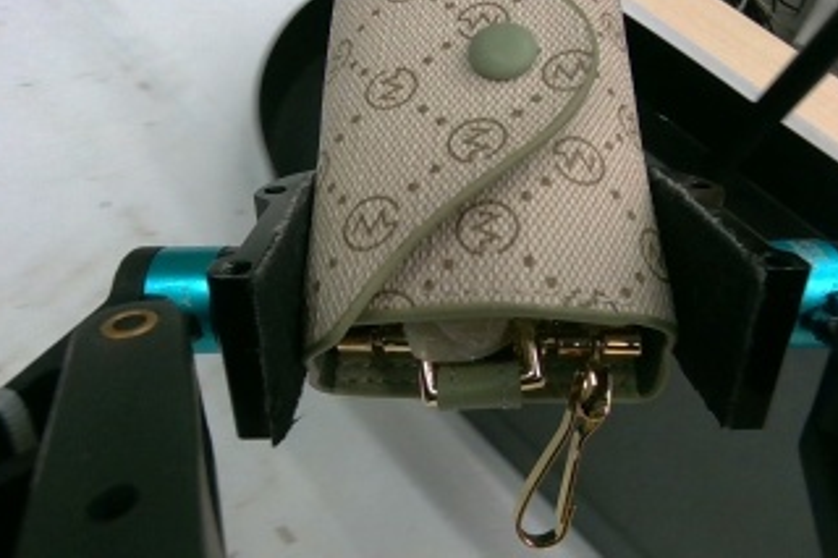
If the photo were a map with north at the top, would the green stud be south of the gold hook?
no
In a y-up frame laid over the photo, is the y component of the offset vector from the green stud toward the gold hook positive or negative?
negative
